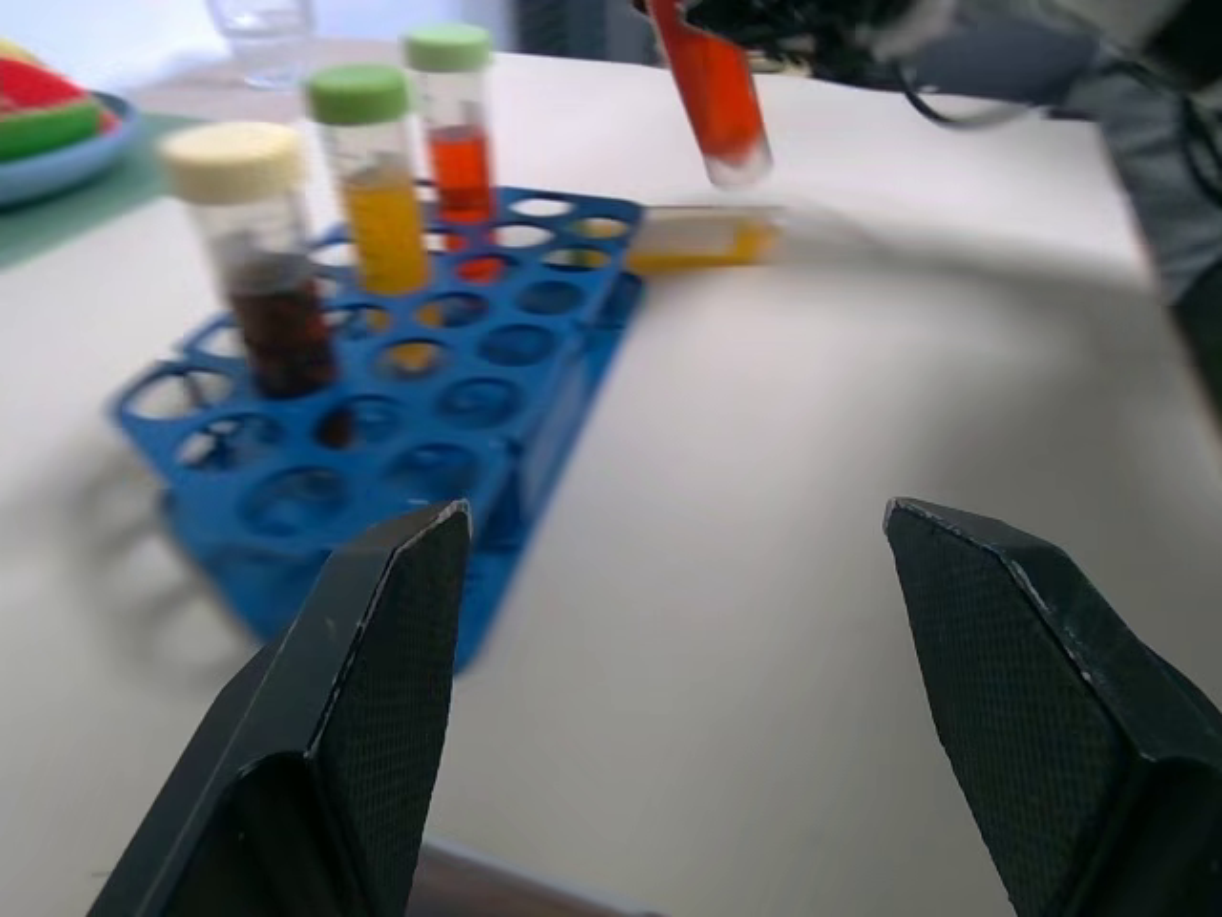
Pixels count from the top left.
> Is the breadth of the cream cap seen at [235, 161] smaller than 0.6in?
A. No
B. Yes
A.
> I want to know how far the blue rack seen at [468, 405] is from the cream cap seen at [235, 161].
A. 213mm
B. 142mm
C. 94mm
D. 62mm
C.
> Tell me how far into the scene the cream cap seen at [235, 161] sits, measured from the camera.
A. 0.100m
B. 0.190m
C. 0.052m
B.
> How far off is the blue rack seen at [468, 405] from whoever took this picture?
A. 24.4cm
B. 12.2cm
A.
